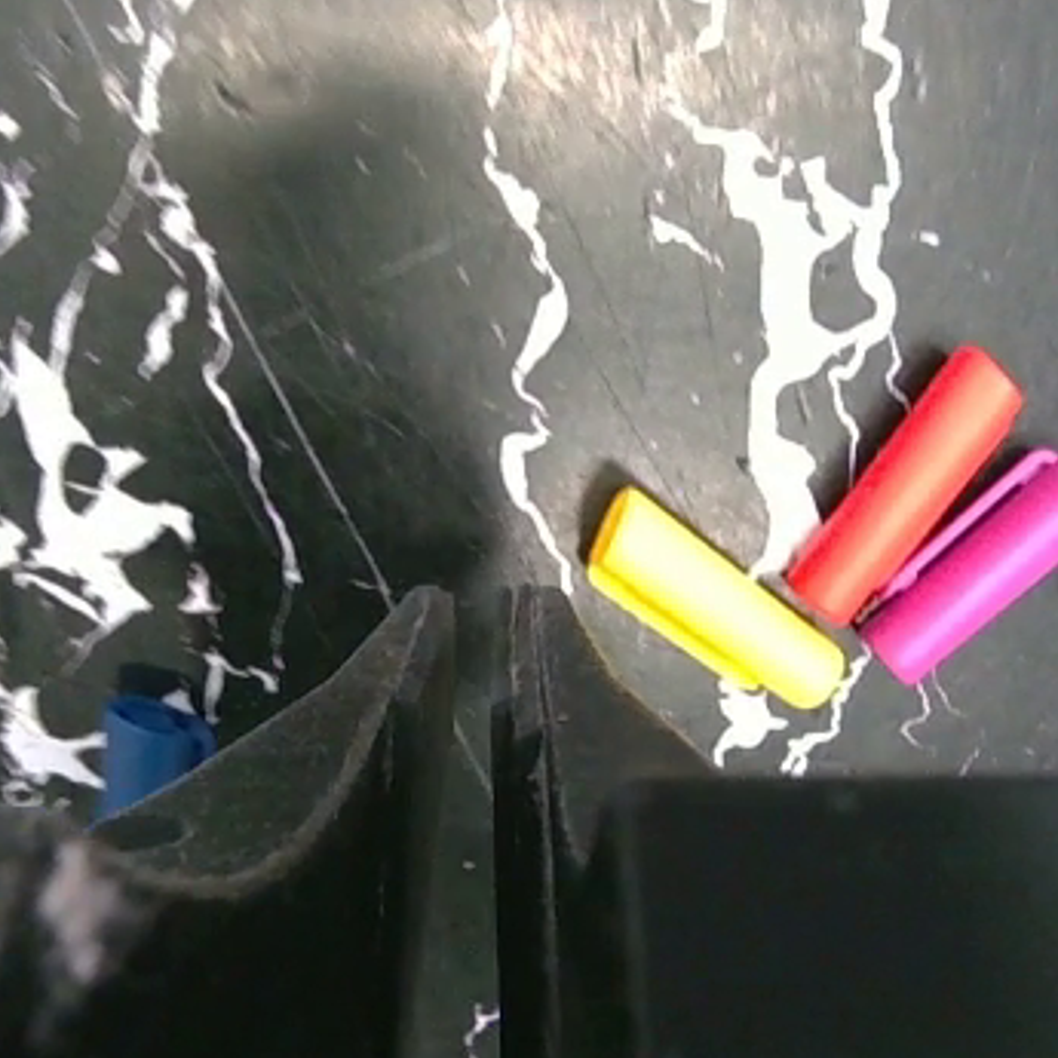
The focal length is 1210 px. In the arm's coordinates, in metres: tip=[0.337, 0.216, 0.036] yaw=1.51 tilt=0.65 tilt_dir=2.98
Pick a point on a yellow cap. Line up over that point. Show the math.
Yellow cap: at (654, 568)
Spot straight below the gripper: (465, 558)
Gap right in the picture ≈ 0.025 m
Gap up in the picture ≈ 0.001 m
Picture right, in the arm's axes = (cos(yaw), sin(yaw)) = (cos(1.51), sin(1.51)) = (0.061, 0.998)
Picture up, in the arm's axes = (-sin(yaw), cos(yaw)) = (-0.998, 0.061)
Move = gap right × picture right + gap up × picture up = 0.025 × (0.061, 0.998) + 0.001 × (-0.998, 0.061) = (0.001, 0.025) m
New position = tip + move = (0.337, 0.216) + (0.001, 0.025) = (0.338, 0.241) m
Length of the move = √(0.001² + 0.025²) = 0.025 m
Lined up before moving (within 0.02 m)? 0.025 ≥ 0.02, so no
